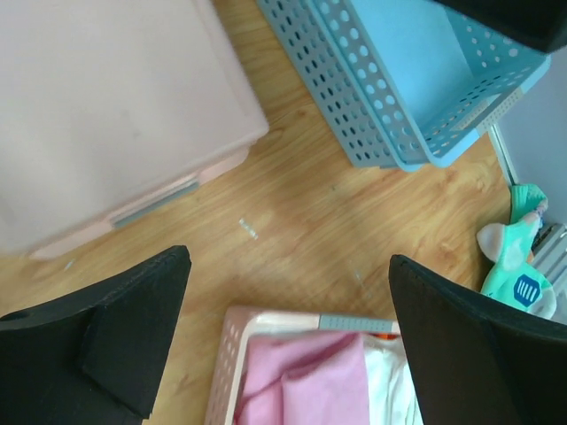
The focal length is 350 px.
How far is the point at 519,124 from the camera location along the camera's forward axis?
52.6 cm

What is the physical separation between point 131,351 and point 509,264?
19.58 inches

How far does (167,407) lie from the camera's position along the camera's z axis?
1.039ft

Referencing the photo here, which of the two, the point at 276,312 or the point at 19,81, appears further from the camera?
the point at 276,312

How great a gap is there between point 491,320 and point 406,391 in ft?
1.023

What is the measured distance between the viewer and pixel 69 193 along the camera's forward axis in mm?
211

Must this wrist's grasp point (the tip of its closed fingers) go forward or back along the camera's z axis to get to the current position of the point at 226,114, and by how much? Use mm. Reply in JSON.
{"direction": "forward", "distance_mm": 101}

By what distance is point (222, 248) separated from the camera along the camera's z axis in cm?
33.6

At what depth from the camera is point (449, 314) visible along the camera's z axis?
0.093 m

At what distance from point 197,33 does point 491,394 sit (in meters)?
0.259

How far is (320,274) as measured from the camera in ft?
1.253

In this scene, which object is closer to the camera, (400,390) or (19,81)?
(19,81)

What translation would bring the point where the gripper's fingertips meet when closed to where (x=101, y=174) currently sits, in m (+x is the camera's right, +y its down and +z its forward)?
(-0.118, -0.044, 0.069)

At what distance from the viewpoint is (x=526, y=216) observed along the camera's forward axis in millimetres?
475

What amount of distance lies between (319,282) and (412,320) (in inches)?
10.39

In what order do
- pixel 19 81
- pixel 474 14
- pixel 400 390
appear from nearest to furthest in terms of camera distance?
pixel 474 14 → pixel 19 81 → pixel 400 390

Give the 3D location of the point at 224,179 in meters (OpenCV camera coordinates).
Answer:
(-0.062, -0.035, 0.335)

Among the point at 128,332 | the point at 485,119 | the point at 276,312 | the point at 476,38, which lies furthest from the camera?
the point at 476,38

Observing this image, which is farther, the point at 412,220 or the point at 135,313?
the point at 412,220

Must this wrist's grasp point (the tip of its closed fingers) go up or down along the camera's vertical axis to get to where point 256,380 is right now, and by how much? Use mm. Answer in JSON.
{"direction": "down", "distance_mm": 123}

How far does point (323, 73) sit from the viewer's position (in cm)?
32.6

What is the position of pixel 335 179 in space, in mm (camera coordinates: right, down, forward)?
(52, -41, 388)

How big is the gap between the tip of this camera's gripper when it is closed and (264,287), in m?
0.214

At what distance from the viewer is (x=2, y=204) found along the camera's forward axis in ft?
0.646

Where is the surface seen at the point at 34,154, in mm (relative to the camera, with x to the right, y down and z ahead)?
(-151, -36, 203)

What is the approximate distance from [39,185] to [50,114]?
43 millimetres

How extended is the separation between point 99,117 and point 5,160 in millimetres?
57
